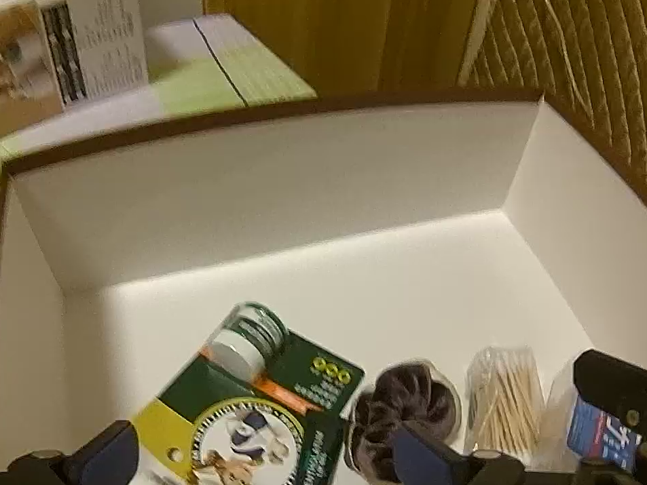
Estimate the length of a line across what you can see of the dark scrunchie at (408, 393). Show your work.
Physical size ≈ 6.3 cm
Edge pixels: (352, 467), (443, 380)
Apparent size = sqrt((443 - 352)^2 + (467 - 380)^2) = 126 px
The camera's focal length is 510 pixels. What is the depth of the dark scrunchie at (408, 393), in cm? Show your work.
Distance = focal length * physical size / apparent size = 510 * 6.3 / 126 = 25.5 cm
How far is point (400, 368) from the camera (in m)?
0.248
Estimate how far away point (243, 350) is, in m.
0.268
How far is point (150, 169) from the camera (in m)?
0.266
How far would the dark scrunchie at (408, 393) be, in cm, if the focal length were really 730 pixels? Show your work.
Distance = focal length * physical size / apparent size = 730 * 6.3 / 126 = 36.5 cm
